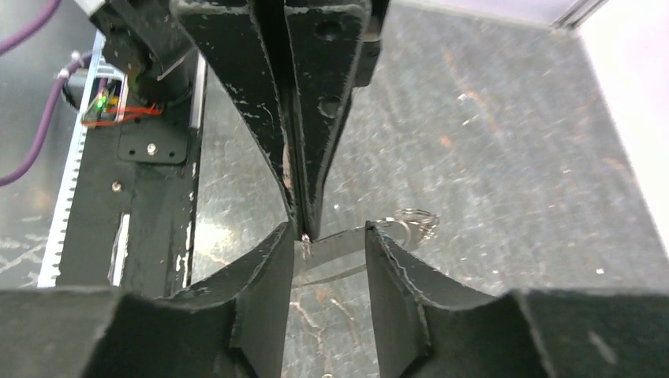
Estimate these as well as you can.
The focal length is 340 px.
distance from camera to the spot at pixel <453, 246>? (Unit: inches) Around 17.3 inches.
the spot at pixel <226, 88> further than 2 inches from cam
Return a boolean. True
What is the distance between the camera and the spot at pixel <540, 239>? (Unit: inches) Around 18.9 inches.
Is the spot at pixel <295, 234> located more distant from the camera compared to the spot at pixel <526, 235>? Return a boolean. False
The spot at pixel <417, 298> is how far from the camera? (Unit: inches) Around 2.7 inches.
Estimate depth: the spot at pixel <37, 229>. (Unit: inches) Around 12.8 inches.
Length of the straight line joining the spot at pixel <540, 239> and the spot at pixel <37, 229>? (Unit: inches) Around 23.6 inches.
